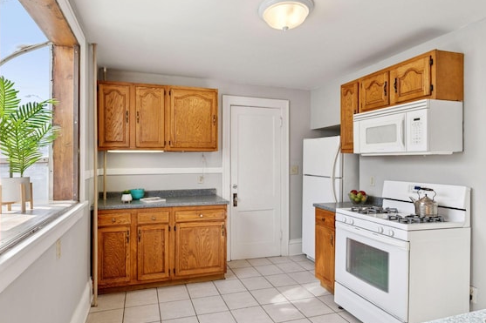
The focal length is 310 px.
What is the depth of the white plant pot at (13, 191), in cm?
151.7
